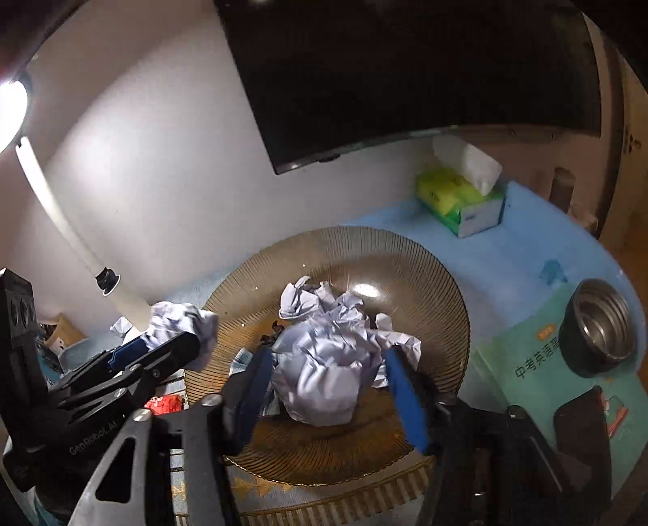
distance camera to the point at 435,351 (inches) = 7.8
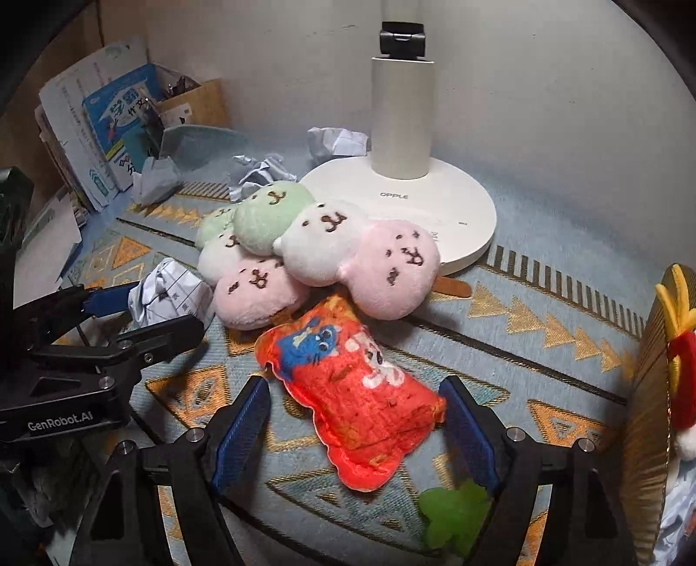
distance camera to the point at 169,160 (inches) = 9.6
